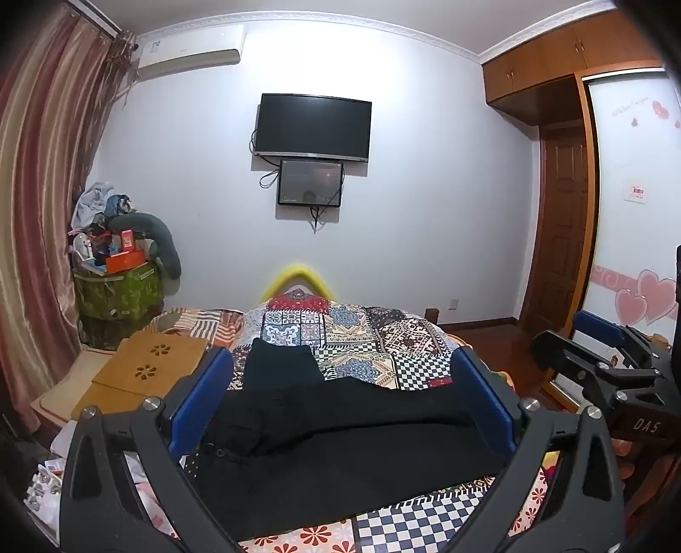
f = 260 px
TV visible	True.
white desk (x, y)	Not visible.
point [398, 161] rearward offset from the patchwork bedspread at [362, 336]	761 millimeters.
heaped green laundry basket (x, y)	[119, 289]
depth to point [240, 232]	1585 millimeters.
